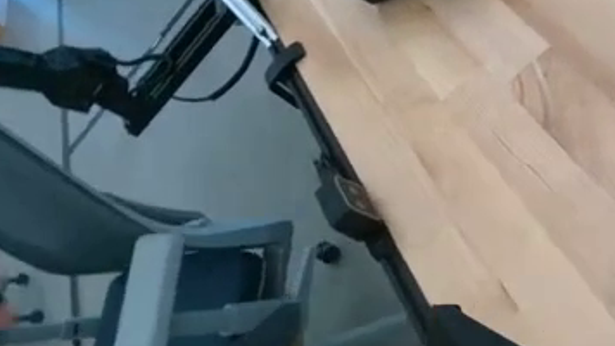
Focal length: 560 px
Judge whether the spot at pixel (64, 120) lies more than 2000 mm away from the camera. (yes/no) Yes
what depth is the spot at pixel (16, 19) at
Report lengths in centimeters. 532.3 cm
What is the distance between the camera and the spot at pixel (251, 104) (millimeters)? 2264 mm
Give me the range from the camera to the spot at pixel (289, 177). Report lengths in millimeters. 1942 mm
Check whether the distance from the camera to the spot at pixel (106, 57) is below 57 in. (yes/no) Yes
